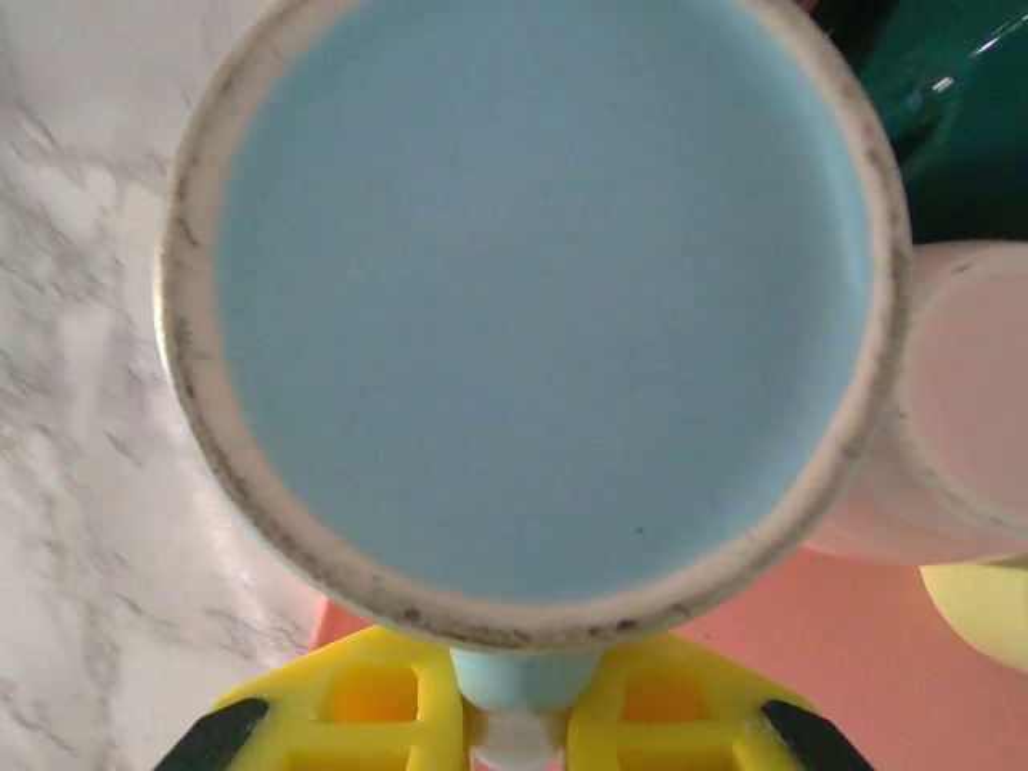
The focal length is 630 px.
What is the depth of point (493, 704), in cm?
6.2
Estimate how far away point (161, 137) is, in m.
0.229
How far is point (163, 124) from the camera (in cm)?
22.9
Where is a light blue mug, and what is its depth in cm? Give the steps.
Pixel: (538, 305)
Edges: (158, 326), (901, 326)
Apparent size = 901 - 158 = 743 px
Physical size ≈ 6.2 cm
Distance from the camera = focal length * physical size / apparent size = 630 * 6.2 / 743 = 5.3 cm
